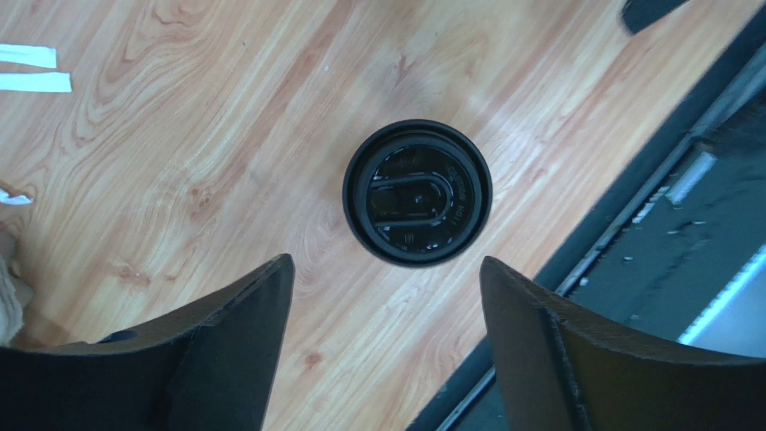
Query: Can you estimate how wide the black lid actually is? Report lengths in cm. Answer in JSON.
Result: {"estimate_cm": 8.7}
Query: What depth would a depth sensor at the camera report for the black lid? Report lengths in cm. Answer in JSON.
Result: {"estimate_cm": 21.9}
